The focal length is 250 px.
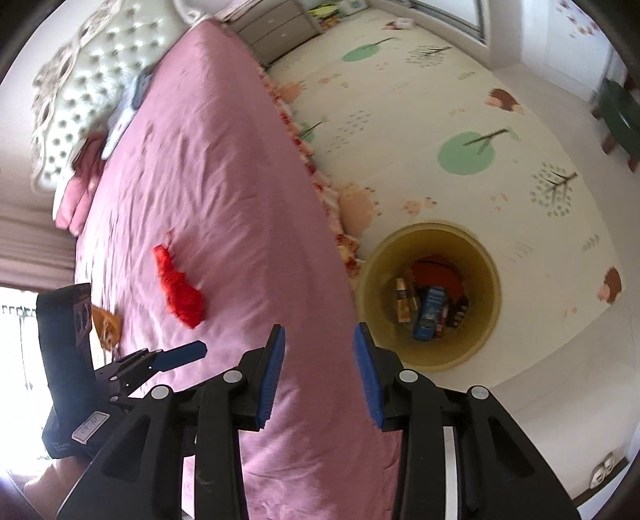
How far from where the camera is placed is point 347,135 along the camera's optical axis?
32.47 inches

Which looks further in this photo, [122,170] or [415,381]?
[122,170]

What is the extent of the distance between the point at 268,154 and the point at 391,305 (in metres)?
0.50

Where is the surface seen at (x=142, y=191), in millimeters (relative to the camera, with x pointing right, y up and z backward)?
(-444, 194, -481)

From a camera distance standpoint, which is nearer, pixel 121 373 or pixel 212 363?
pixel 121 373

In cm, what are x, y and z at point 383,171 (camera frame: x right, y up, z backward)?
(21.4, 32.3, -75.4)

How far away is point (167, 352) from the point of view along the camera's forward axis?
18.9cm

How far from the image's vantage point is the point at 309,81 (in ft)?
3.13

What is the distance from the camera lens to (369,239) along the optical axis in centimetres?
75.3

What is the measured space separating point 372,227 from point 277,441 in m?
0.65

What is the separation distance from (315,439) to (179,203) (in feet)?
1.38

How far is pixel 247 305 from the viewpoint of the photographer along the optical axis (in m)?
0.28

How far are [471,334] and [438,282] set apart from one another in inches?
7.59

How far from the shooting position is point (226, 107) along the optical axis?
0.40 metres

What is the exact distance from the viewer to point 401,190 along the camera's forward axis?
0.72 meters

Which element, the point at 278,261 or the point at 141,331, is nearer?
the point at 278,261

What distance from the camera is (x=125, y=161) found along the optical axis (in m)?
0.68

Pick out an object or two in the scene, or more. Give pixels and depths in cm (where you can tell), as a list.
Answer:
- blue pack (428, 312): 59.7 cm
- tufted headboard (92, 80)
- gold box (402, 300): 65.8 cm
- patterned play mat (420, 120): 70.4 cm
